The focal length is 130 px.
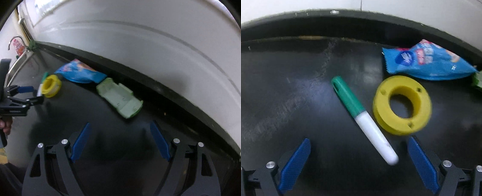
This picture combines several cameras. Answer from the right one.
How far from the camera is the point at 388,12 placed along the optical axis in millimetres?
131

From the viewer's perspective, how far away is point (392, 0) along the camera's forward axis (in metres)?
0.12

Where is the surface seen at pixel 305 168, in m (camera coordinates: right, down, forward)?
(-0.051, 0.065, 0.100)

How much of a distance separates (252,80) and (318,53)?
10.2 cm

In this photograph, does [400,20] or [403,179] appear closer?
[403,179]

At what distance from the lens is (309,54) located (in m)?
0.15

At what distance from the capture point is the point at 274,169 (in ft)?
0.19

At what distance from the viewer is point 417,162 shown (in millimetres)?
86

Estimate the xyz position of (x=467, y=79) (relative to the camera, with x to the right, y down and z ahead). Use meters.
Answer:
(0.169, -0.030, 0.157)

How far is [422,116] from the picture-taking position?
0.359ft

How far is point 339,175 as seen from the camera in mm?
101

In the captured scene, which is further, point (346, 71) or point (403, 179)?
point (346, 71)

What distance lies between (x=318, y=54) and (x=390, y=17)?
10.0 centimetres

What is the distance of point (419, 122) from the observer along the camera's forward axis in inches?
4.22

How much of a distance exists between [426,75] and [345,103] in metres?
0.10

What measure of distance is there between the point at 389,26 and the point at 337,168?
160 mm

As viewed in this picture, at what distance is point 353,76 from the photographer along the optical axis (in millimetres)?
143

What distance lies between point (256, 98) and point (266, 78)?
0.095ft

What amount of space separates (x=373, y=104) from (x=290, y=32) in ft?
0.52

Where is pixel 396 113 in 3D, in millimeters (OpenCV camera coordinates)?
(35, 16, 128)

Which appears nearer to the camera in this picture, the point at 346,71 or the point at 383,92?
the point at 383,92
